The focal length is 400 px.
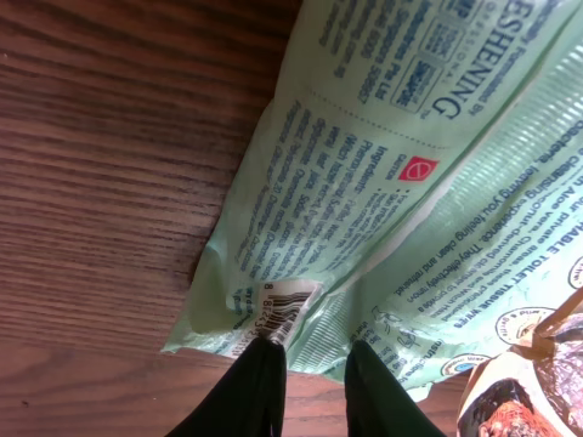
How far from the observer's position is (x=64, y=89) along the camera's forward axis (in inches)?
3.29

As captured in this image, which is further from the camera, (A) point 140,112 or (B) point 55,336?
(B) point 55,336

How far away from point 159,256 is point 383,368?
66 millimetres

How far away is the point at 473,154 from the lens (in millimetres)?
64

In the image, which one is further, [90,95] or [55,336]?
[55,336]

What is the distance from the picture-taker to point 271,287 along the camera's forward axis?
0.090 metres

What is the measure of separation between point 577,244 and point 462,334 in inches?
1.20

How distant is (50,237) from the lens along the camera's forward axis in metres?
0.107

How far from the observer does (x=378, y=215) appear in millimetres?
73

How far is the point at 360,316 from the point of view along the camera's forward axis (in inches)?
3.52

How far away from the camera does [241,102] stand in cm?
8.4

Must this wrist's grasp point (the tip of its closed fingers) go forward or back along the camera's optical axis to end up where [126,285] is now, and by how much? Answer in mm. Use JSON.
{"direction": "forward", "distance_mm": 21}

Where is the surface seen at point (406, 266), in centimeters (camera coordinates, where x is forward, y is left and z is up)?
(8.0, -2.4, -1.0)

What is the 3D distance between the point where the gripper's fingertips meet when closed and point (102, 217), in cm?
6.2

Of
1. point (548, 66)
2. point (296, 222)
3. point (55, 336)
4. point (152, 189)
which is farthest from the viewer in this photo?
point (55, 336)

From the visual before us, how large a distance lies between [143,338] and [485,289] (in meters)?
0.104

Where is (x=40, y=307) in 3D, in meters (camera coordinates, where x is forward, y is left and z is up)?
(0.123, 0.076, -0.027)

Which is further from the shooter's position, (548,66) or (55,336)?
(55,336)

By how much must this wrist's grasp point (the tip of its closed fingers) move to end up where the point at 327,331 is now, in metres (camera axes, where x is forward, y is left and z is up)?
(0.000, -0.005, 0.006)

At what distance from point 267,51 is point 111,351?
0.111 m

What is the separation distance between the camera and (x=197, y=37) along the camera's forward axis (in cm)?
7.7

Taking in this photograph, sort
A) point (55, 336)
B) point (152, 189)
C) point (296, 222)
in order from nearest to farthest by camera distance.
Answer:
point (296, 222), point (152, 189), point (55, 336)

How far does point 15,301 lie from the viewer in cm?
12.2

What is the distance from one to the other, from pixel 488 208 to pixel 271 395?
0.059 m

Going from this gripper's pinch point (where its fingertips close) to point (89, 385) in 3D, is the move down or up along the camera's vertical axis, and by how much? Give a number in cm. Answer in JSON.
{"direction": "down", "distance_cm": 2.7}

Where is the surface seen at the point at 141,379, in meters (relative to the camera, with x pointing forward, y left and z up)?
(0.144, 0.054, -0.058)
